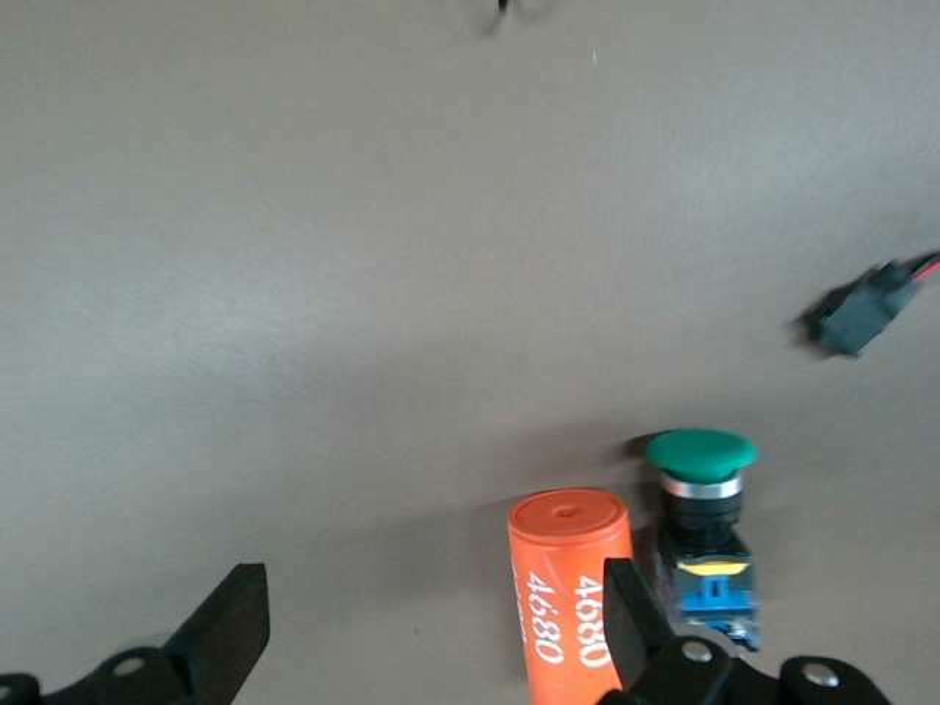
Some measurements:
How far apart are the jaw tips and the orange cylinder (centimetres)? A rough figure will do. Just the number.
6

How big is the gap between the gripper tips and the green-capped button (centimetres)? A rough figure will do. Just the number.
11

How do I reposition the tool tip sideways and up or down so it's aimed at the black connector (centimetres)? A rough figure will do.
right by 15, then up by 8

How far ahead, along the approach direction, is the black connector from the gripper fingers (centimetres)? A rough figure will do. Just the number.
5

